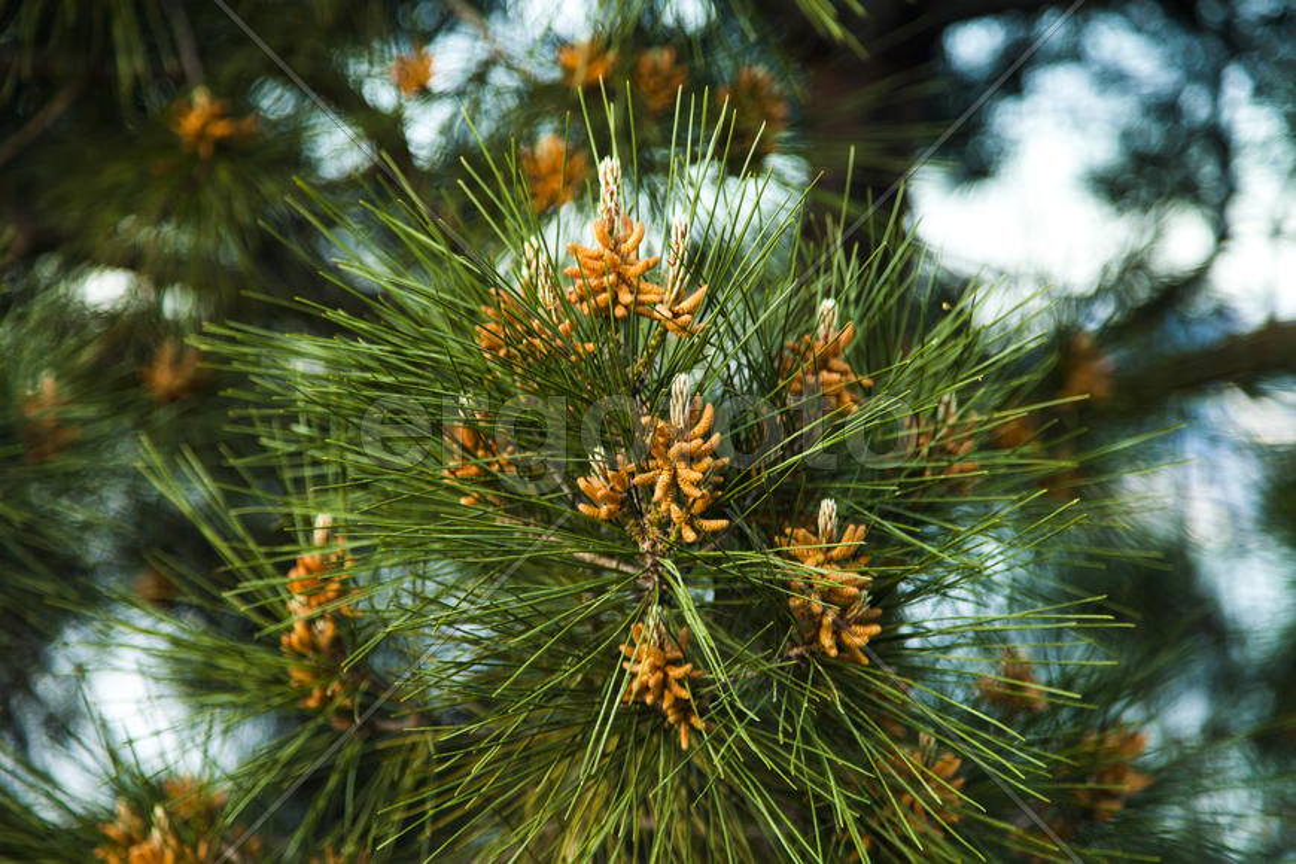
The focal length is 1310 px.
[request] Please tell me the depth of the small pine cone at [831, 586] as seen from the camera. [cm] No need to be exact.
[reply] The small pine cone at [831, 586] sits about 38cm away.
[request] Estimate the real-world distance between the small pine cone at [831, 586] and point [653, 365]. [cm] No need to be exact.
[reply] I get 9cm.
[request] How far is point [545, 654] located from point [516, 309]? [cm] No need to be exact.
[reply] ~12cm
